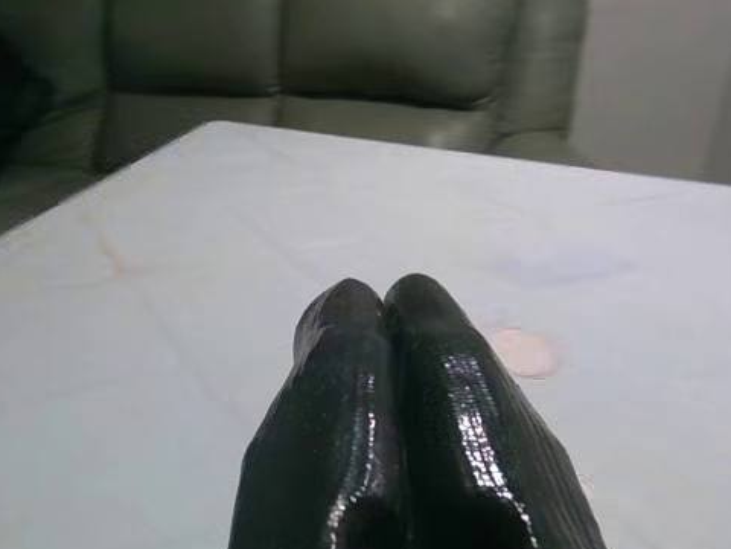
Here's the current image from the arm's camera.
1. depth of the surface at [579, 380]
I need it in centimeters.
About 32.9 centimeters
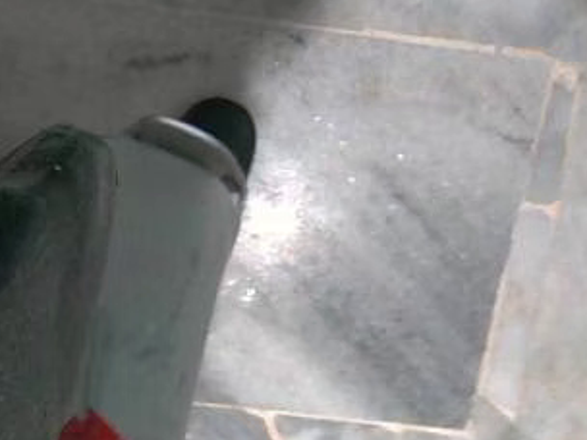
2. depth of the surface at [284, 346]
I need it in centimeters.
About 67.0 centimeters
